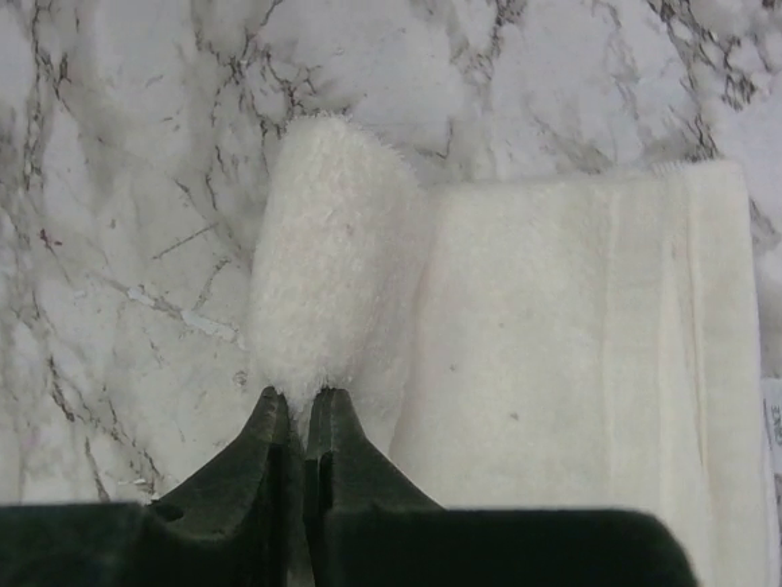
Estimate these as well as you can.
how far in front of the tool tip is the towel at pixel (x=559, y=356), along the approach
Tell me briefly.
Approx. 36 millimeters.

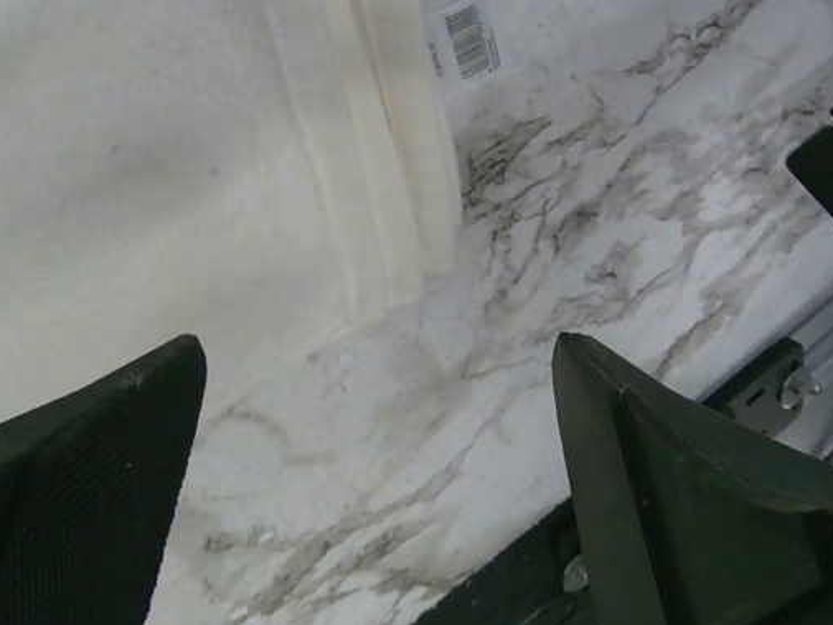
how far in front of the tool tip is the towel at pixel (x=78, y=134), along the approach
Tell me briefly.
Approx. 68 millimeters.

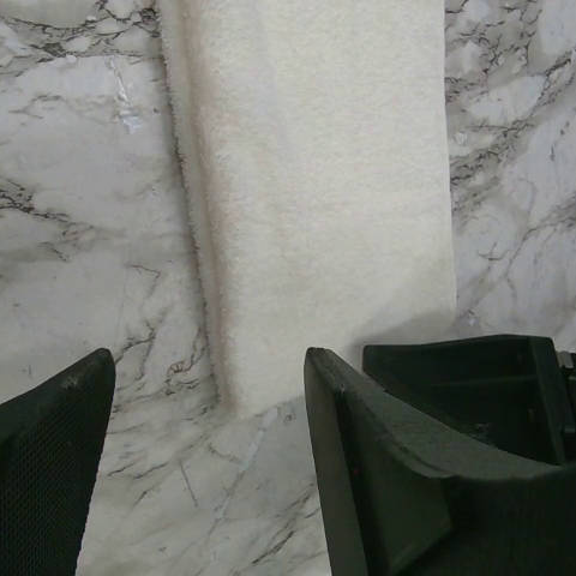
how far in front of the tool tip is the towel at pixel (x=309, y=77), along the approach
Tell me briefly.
Approx. 148 millimeters.

